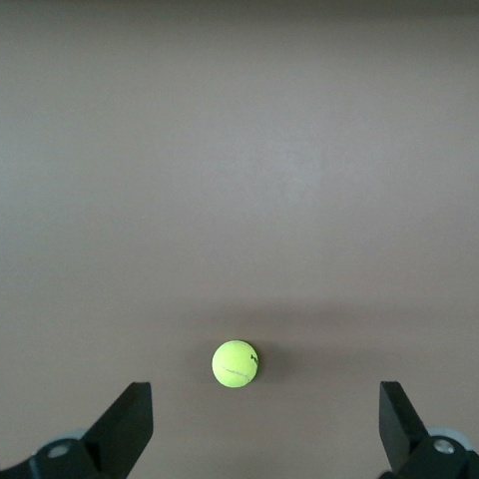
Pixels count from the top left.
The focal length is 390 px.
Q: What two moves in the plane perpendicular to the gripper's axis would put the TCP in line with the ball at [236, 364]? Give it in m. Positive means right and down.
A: (-0.066, 0.134)
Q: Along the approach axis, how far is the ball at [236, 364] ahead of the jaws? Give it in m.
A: 0.352
